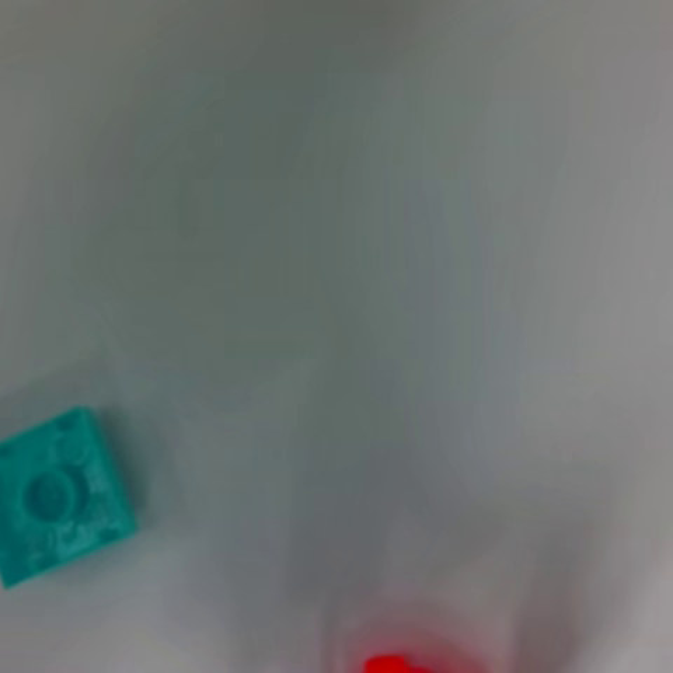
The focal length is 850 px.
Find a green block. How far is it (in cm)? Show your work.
Position in the image: (45, 487)
Edge pixels: (21, 434), (73, 558)
Apparent span = √((73 − 21)² + (558 − 434)²) = 134 px
True span ≈ 3.1 cm
Depth = focal length × true span / apparent span = 850 × 3.1 / 134 = 19.7 cm
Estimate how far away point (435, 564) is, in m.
0.196
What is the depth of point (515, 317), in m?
0.200
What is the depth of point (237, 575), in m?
0.200
